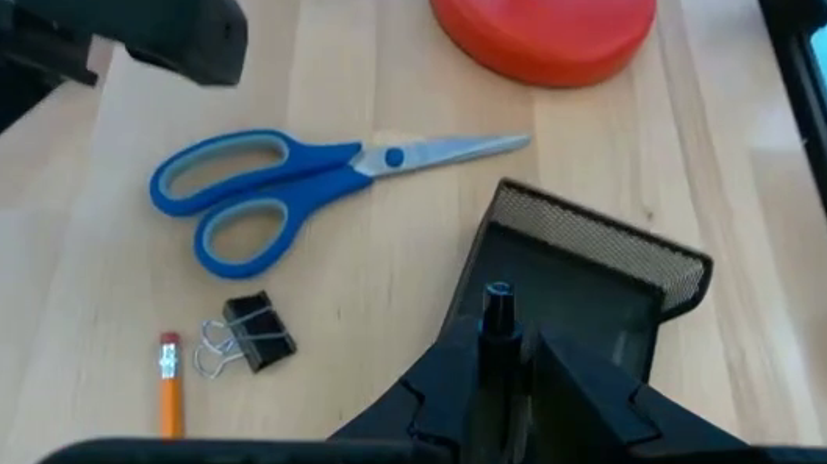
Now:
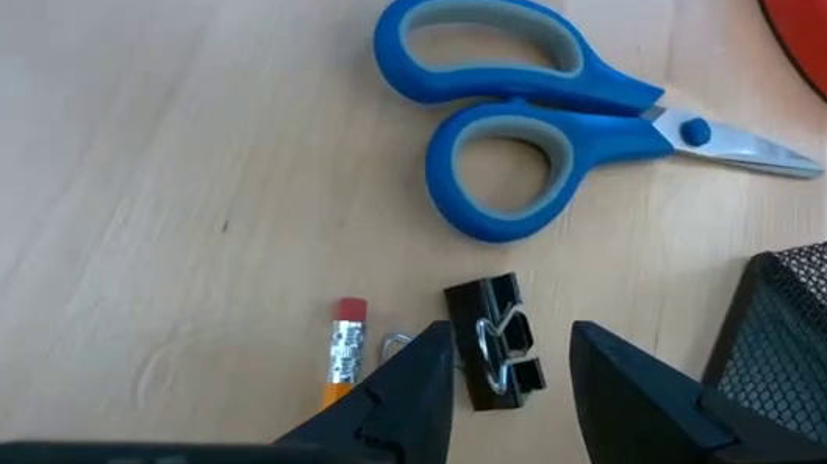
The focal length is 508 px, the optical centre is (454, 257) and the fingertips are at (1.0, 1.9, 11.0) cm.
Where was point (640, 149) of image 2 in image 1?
[348, 185]
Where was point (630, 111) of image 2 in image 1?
[337, 165]
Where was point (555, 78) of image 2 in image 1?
[269, 169]
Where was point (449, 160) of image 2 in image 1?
[202, 244]
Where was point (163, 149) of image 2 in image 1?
[56, 292]
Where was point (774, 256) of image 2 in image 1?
[488, 215]
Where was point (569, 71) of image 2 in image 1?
[282, 159]
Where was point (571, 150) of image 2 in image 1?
[285, 208]
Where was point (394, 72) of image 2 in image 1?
[164, 207]
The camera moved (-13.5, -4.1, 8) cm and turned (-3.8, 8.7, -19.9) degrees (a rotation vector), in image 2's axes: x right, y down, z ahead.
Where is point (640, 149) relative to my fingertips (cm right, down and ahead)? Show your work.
Same point in image 1: (348, 185)
Lens distortion: small
Corrected for the turn = (348, 185) rotated by (3.8, -8.7, 19.9) degrees = (303, 100)
Disparity in x = 303 - 640 = -337 px
Pixels from centre = 303 - 454 = -151 px
Depth = (focal length * move right - pixels from centre * move ahead) / disparity = (508 * (-13.5) - (-151) * 8) / (-337) = (-6858 - (-1208)) / (-337) = -5650 / (-337) = 16.8 cm
Right of the camera = (x - centre x) * depth / focal length = (640 - 454) * 16.8 / 508 = 6.2 cm
Down from the camera = (y - centre y) * depth / focal length = (149 - 257) * 16.8 / 508 = -3.6 cm
From the fingertips = (right, down, depth) - fingertips = (6.2, -3.6, 16.8) - (1.0, 1.9, 11.0) = (5.2, -5.5, 5.8) cm
Between the fingers? no
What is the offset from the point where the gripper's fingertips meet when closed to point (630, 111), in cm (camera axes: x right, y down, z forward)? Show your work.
Same point in image 1: (337, 165)
Lens distortion: small
Corrected for the turn = (337, 165) rotated by (3.8, -8.7, 19.9) degrees = (299, 75)
Disparity in x = 299 - 630 = -331 px
Pixels from centre = 299 - 454 = -155 px
Depth = (focal length * move right - pixels from centre * move ahead) / disparity = (508 * (-13.5) - (-155) * 8) / (-331) = (-6858 - (-1240)) / (-331) = -5618 / (-331) = 17.0 cm
Right of the camera = (x - centre x) * depth / focal length = (630 - 454) * 17.0 / 508 = 5.9 cm
Down from the camera = (y - centre y) * depth / focal length = (111 - 257) * 17.0 / 508 = -4.9 cm
From the fingertips = (right, down, depth) - fingertips = (5.9, -4.9, 17.0) - (1.0, 1.9, 11.0) = (4.9, -6.8, 6.0) cm
Between the fingers? no
